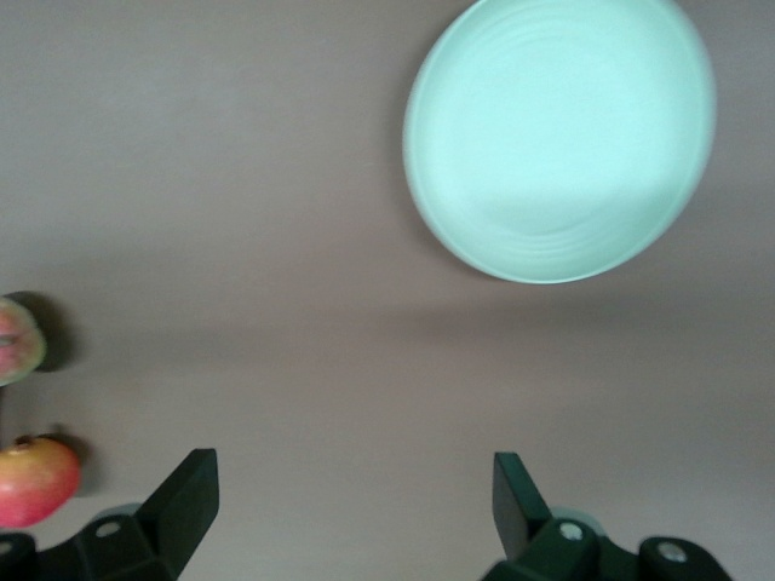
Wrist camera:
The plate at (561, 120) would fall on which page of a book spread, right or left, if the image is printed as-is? right
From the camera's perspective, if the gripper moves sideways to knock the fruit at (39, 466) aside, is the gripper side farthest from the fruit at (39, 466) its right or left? right
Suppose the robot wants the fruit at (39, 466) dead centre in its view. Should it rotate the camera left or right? left
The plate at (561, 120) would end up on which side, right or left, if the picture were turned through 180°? left
